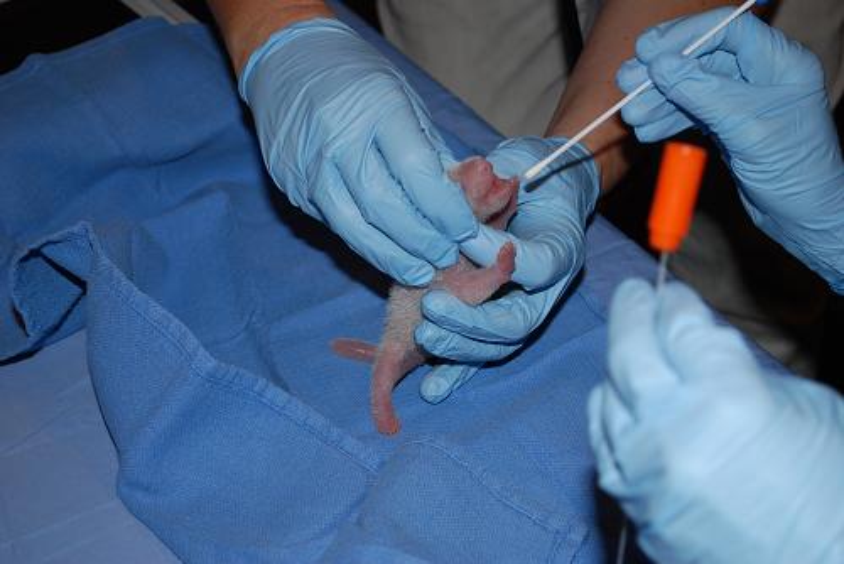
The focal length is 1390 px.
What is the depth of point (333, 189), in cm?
76.6
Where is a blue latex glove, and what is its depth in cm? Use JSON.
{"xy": [355, 147], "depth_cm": 75.4}
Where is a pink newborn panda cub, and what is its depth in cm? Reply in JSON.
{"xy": [449, 279], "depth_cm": 76.0}
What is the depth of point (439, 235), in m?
0.748
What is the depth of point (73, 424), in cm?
80.6
